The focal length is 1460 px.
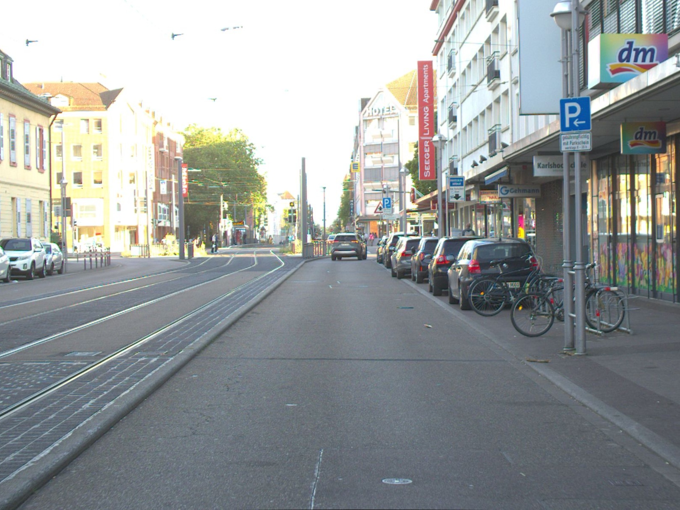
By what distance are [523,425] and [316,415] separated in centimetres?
182

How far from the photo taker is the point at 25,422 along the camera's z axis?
38.6 feet

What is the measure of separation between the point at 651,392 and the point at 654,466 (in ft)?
14.2

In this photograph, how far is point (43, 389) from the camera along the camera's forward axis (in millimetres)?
14177

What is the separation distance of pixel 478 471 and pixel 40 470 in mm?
2879

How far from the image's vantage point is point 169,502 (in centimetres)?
850

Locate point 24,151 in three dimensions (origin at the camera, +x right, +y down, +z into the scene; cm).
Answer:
(-1606, -526, 7436)

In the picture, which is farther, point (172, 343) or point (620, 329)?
point (620, 329)

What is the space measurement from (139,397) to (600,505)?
5.79 metres

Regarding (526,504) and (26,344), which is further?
(26,344)

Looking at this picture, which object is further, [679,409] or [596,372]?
[596,372]

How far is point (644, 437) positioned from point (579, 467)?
4.63 feet

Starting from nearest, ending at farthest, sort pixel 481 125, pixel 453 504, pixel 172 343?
1. pixel 453 504
2. pixel 172 343
3. pixel 481 125

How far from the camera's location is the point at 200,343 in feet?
64.3

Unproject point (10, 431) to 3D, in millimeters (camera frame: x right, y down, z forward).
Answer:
(-2486, 1324, 11025)

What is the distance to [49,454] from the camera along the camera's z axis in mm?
9818

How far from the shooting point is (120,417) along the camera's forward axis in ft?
38.7

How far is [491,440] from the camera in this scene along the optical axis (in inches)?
442

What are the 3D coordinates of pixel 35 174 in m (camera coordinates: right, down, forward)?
(-16.00, -4.17, 76.49)

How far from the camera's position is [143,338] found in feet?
68.8

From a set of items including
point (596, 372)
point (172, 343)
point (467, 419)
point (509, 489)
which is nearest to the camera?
point (509, 489)

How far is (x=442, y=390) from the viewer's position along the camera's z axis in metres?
14.9

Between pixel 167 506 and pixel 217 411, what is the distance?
4.51 m
